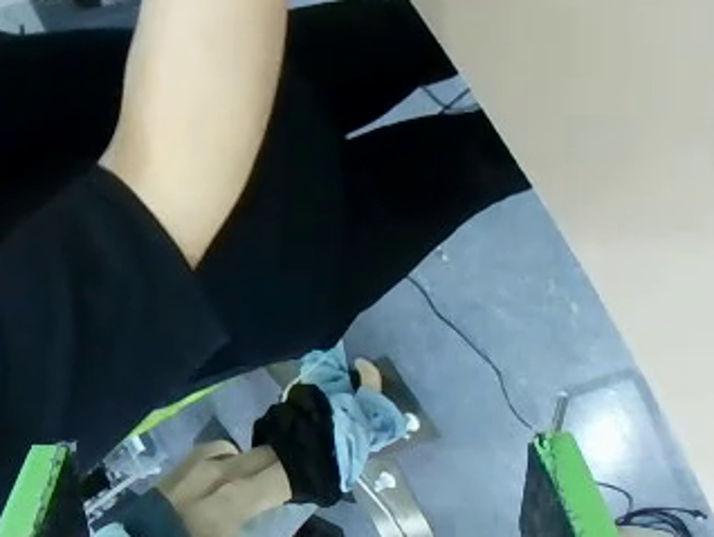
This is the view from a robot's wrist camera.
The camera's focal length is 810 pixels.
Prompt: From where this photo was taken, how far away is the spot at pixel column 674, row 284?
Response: Approx. 0.502 m.

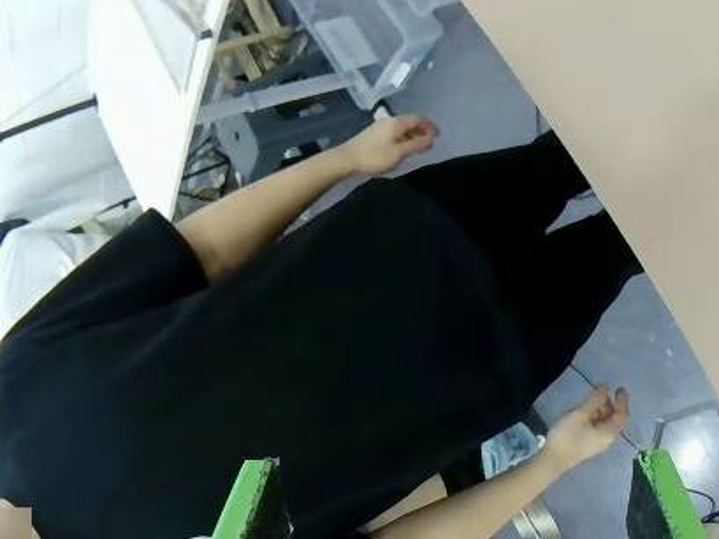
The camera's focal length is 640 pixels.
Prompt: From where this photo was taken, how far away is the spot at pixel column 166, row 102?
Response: Approx. 1.178 m.

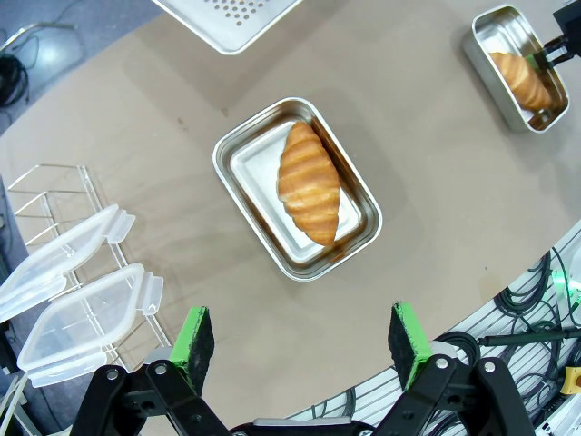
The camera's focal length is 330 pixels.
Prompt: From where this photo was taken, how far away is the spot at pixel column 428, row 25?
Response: Approx. 0.395 m.

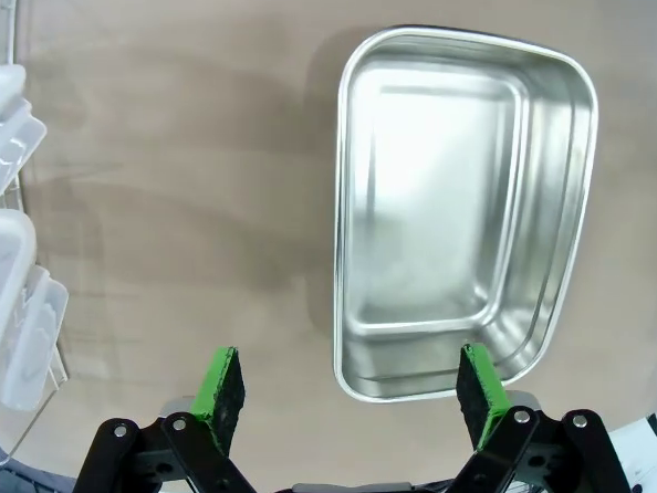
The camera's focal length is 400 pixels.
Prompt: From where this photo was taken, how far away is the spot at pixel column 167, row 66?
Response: Approx. 0.180 m.

